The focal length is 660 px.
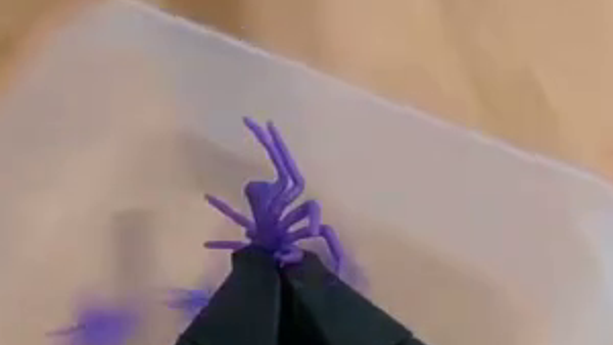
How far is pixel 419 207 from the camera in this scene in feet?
0.820

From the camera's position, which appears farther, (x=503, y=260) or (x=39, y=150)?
(x=39, y=150)

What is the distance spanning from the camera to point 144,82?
0.947 feet

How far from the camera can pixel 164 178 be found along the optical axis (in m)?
0.262

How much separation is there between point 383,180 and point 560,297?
2.81 inches

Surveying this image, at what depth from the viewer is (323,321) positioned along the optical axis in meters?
0.080

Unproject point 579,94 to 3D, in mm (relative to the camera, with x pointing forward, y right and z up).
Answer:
(273, 105, 30)

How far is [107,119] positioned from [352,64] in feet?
0.354

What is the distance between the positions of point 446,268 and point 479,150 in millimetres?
52

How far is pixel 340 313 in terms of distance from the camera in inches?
3.24

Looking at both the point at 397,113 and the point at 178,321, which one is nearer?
the point at 178,321

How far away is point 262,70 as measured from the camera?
0.950 ft

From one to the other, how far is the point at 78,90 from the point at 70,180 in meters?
0.048

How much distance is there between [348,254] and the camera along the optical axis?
0.241m

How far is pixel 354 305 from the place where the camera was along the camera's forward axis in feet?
0.281

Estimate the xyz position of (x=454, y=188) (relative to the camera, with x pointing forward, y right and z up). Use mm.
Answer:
(254, 53, -6)

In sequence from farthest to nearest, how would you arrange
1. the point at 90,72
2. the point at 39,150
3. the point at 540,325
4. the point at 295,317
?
the point at 90,72 > the point at 39,150 > the point at 540,325 > the point at 295,317
